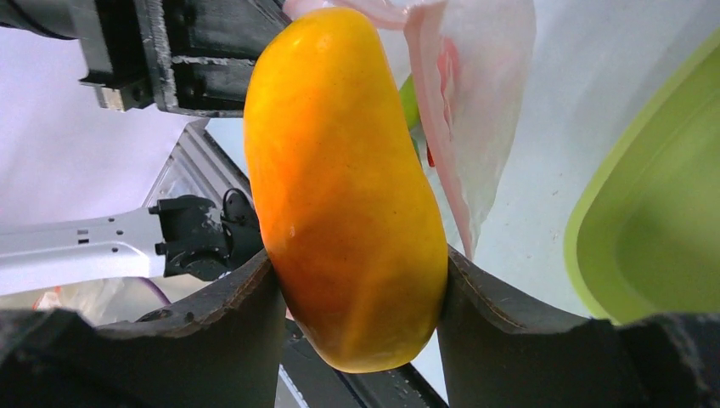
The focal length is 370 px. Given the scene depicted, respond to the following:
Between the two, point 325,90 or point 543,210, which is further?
point 543,210

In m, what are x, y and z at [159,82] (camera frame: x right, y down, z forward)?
(-0.084, -0.050, 0.149)

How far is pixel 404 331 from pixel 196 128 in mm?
658

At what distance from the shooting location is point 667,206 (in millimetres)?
282

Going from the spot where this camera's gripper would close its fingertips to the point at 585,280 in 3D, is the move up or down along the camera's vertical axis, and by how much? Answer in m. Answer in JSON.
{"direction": "down", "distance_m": 0.033}

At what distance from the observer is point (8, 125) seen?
50.8 cm

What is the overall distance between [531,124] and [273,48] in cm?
31.4

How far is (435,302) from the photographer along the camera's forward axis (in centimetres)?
11.1

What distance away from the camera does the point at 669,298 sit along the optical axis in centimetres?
27.2

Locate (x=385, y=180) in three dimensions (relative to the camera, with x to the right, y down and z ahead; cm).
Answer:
(0.6, -0.7, 9.9)

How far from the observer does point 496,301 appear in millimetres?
84

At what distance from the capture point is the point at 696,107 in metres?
0.268

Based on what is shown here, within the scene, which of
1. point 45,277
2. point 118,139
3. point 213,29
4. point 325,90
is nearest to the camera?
point 325,90

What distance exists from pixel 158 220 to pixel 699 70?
469 millimetres

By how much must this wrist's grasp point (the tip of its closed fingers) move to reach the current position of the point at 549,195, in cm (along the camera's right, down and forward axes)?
(17.1, -2.6, 18.2)

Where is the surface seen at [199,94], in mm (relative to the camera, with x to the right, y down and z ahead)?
(-71, -49, 159)

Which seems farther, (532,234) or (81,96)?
(81,96)

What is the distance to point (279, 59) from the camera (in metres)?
0.097

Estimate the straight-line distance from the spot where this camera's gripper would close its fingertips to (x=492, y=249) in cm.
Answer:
23.8

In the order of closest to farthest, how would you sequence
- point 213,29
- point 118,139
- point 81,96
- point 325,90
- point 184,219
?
point 325,90 → point 213,29 → point 184,219 → point 81,96 → point 118,139

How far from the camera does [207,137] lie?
0.642 metres

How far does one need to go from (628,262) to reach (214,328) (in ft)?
1.075

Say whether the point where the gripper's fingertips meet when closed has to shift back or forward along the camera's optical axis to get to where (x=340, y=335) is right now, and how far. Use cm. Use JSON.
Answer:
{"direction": "back", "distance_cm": 4.0}

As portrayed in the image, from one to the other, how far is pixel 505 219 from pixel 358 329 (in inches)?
10.95

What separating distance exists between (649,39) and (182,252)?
0.479m

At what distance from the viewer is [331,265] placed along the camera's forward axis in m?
0.103
